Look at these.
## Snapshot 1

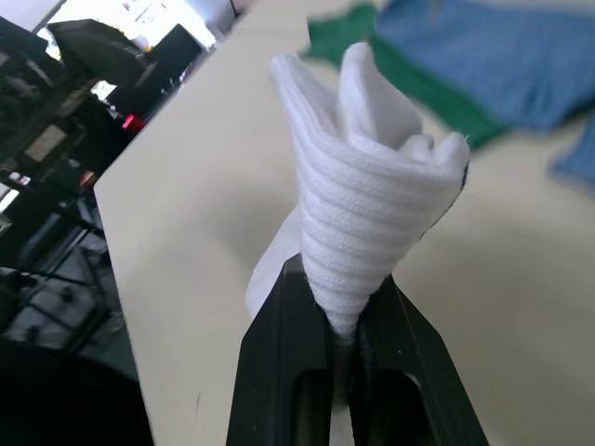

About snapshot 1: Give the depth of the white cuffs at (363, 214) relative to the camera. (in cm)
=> around 5.7 centimetres
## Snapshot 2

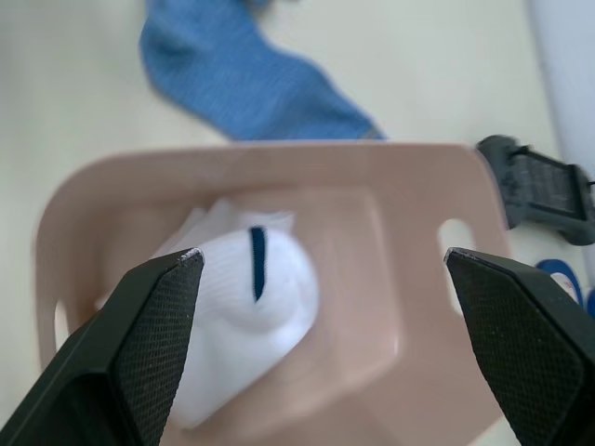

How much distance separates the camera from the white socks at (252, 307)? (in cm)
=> around 20.7 centimetres
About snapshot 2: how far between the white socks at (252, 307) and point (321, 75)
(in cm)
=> around 19.2 centimetres
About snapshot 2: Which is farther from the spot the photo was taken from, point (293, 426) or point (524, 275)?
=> point (293, 426)
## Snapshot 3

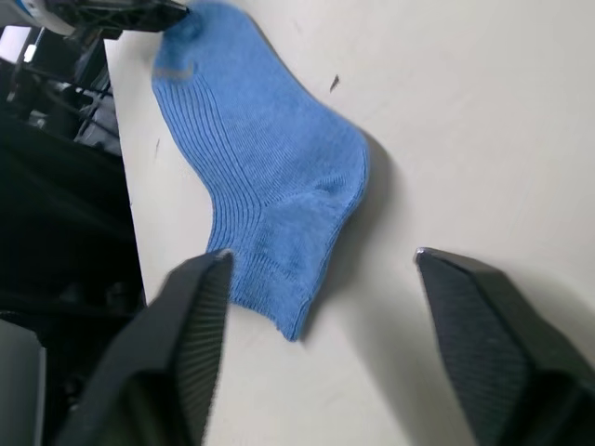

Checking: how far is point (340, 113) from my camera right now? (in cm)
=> around 15.5 centimetres
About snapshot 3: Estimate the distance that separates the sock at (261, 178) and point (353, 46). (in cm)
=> around 7.2 centimetres
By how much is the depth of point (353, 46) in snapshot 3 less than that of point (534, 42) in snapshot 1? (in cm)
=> 8.2 centimetres
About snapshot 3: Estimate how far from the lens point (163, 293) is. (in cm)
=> around 7.2 centimetres
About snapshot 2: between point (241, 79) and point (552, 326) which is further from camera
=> point (241, 79)
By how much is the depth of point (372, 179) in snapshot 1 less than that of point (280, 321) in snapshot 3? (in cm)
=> 8.4 centimetres
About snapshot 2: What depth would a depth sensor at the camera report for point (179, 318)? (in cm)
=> around 8.3 centimetres
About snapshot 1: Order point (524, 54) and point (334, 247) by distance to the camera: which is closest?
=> point (334, 247)
